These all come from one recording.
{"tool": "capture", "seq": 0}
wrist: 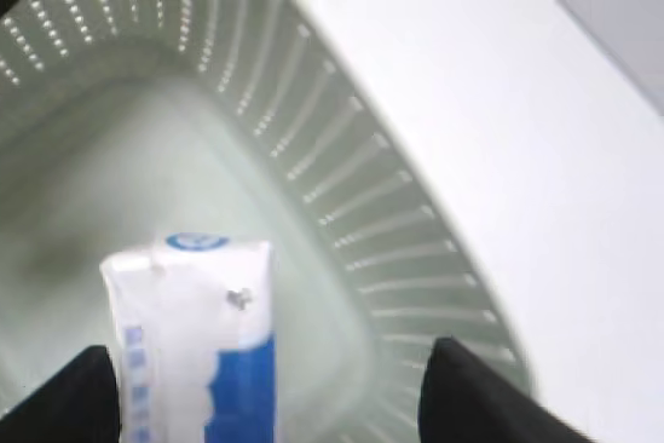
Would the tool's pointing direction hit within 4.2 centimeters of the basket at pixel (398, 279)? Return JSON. {"result": false}
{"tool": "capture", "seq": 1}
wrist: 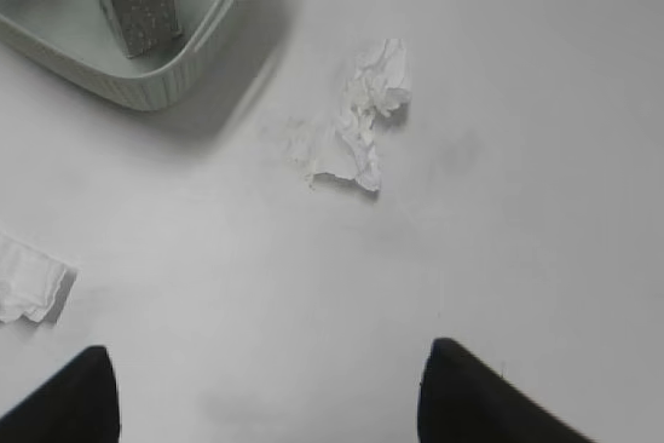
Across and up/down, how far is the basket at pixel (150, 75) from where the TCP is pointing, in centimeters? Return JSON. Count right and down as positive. {"right_cm": -5.8, "down_cm": -3.7}
